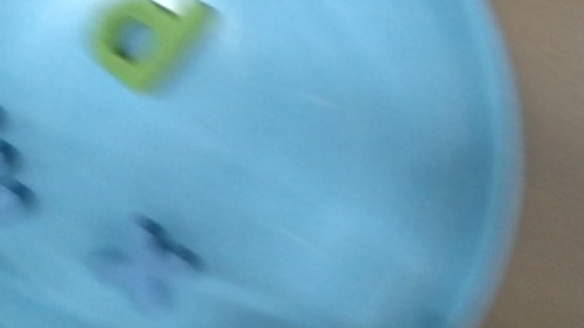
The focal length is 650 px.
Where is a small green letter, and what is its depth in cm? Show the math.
Pixel: (138, 40)
Opposite edges: (118, 2), (180, 58)
Span in the image = √((180 - 118)² + (58 - 2)²) = 84 px
Real span ≈ 2.3 cm
Distance from the camera = focal length × real span / span in the image = 650 × 2.3 / 84 = 17.8 cm
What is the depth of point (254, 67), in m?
0.188
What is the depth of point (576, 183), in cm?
19.7
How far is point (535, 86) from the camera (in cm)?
19.1
